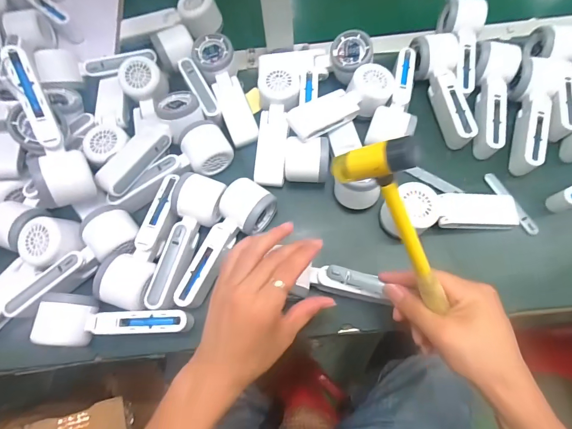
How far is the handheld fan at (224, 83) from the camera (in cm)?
50.4
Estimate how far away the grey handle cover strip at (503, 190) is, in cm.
45.1
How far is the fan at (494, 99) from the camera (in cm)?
46.6
